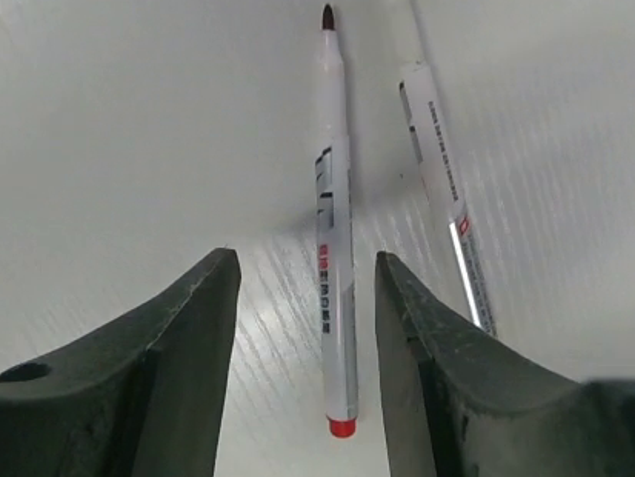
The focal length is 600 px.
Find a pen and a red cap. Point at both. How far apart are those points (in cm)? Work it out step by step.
Pen: pixel (334, 213), depth ≈ 18.0 cm
Red cap: pixel (340, 428), depth ≈ 19.6 cm
Gap in the image plane ≈ 7.1 cm
Depth gap = 19.6 − 18.0 = 1.6 cm
Straight-line distance = √(gap in the image plane² + depth gap²) = √(7.1² + 1.6²) = 7.3 cm
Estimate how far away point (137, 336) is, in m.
0.09
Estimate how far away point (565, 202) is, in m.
0.19
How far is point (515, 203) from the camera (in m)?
0.19
